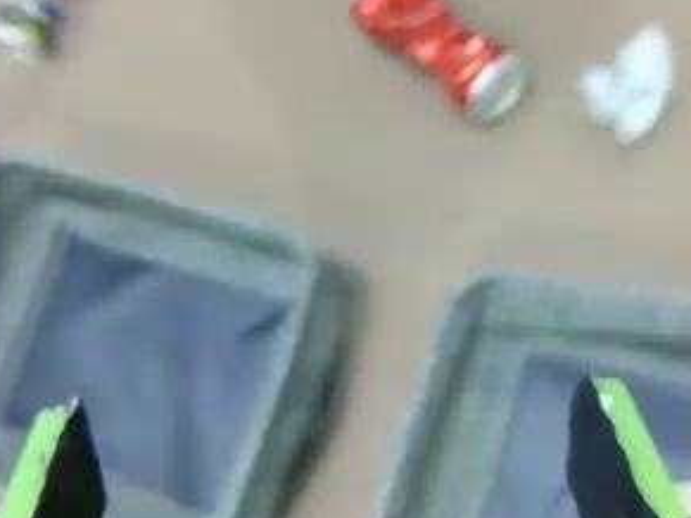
**Question:** What's the distance from my viewpoint to point (255, 172)?
[A] 619 mm
[B] 128 mm
[C] 281 mm
**Answer:** [A] 619 mm

**Question:** What's the distance from my viewpoint to point (15, 293)?
[A] 639 mm
[B] 397 mm
**Answer:** [A] 639 mm

**Question:** What's the distance from my viewpoint to point (642, 196)?
[A] 521 mm
[B] 263 mm
**Answer:** [A] 521 mm

**Question:** What's the distance from my viewpoint to point (352, 196)?
[A] 1166 mm
[B] 587 mm
**Answer:** [B] 587 mm

**Question:** What's the distance from my viewpoint to point (689, 409)?
[A] 693 mm
[B] 1034 mm
[C] 464 mm
**Answer:** [C] 464 mm

**Question:** What's the distance from my viewpoint to point (495, 70)?
[A] 782 mm
[B] 526 mm
**Answer:** [B] 526 mm

**Question:** How far from the camera would you say point (518, 98) is?
[A] 2511 mm
[B] 569 mm
[C] 271 mm
[D] 1196 mm
**Answer:** [B] 569 mm

**Question:** Report the point-to-point distance between point (255, 172) and point (518, 98).
[A] 281 mm
[B] 409 mm
[C] 133 mm
[D] 193 mm
**Answer:** [D] 193 mm

